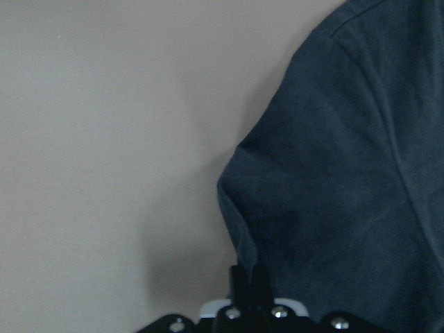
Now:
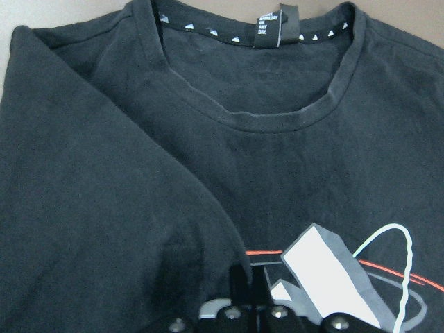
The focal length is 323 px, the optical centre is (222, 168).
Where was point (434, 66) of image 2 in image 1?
out of view
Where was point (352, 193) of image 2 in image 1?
out of view
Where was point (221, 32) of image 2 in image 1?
out of view
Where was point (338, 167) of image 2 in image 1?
out of view
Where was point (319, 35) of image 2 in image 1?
out of view
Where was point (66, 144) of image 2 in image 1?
out of view
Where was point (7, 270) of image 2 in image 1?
out of view
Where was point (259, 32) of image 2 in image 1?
out of view
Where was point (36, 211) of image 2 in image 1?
out of view
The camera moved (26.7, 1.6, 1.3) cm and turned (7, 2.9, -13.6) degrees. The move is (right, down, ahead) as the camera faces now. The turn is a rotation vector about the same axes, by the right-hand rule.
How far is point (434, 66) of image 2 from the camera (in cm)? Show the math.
Same point in image 1: out of view, so can't triangulate
Estimated depth ≈ 31.8 cm
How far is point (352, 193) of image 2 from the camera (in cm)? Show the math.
Same point in image 1: out of view, so can't triangulate
Estimated depth ≈ 26.0 cm
